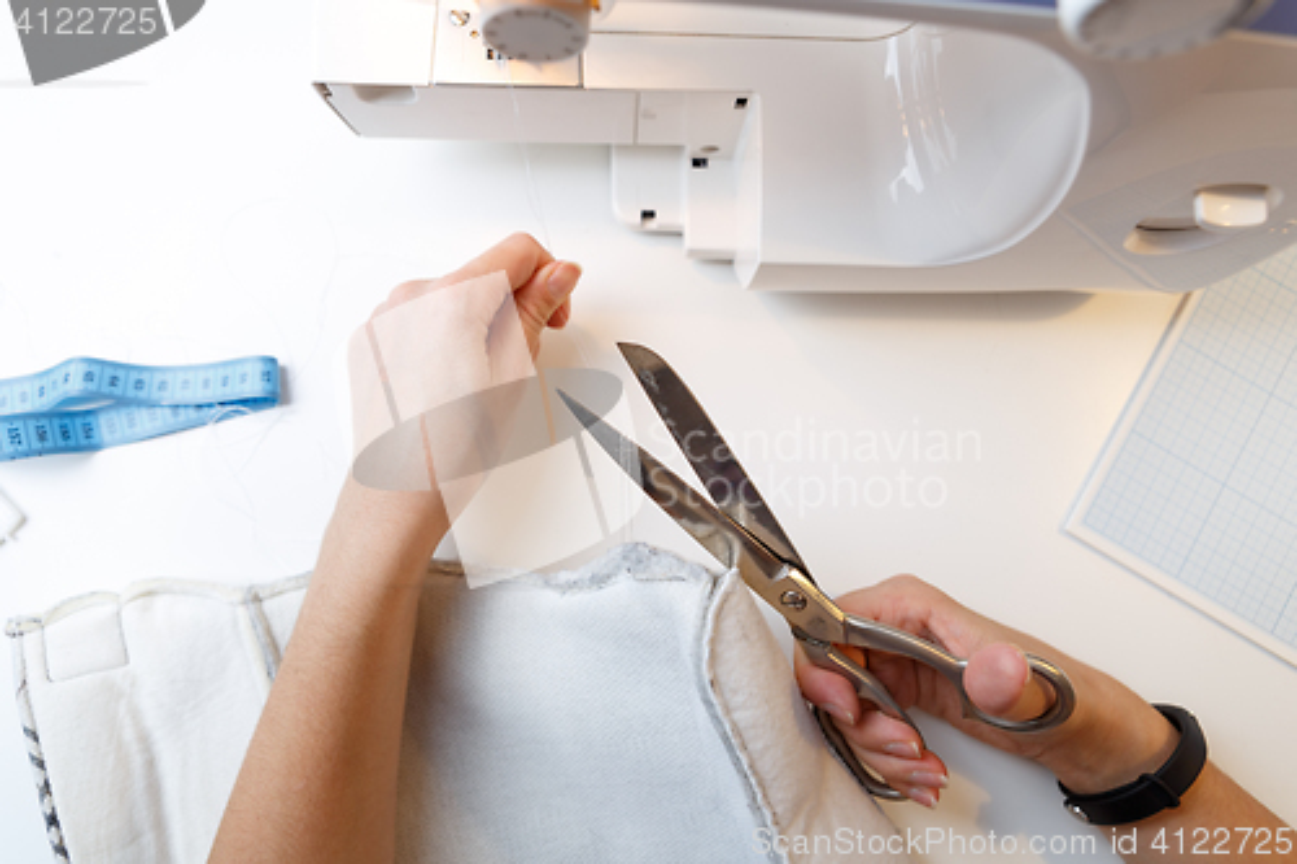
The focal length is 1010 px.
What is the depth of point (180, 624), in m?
0.426
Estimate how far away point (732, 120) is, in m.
0.444
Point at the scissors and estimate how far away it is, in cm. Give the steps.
Position in the image: (782, 561)
Edges: (564, 395), (1051, 727)
Size in the image = sqrt((1051 - 564)**2 + (727 - 395)**2) = 589 px
True size ~ 23.3 cm
Depth = focal length * true size / size in the image = 1010 * 23.3 / 589 = 40.0 cm
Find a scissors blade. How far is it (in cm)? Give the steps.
Position in the image: (709, 452)
Edges: (629, 343), (808, 574)
Size in the image = sqrt((808 - 629)**2 + (574 - 343)**2) = 292 px
True size ~ 11.9 cm
Depth = focal length * true size / size in the image = 1010 * 11.9 / 292 = 41.2 cm
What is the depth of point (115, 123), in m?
0.501
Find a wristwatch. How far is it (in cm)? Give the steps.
Position in the image: (1147, 784)
Edges: (1082, 821), (1204, 738)
Size in the image = sqrt((1204 - 1082)**2 + (821 - 738)**2) = 148 px
True size ~ 6.2 cm
Depth = focal length * true size / size in the image = 1010 * 6.2 / 148 = 42.3 cm
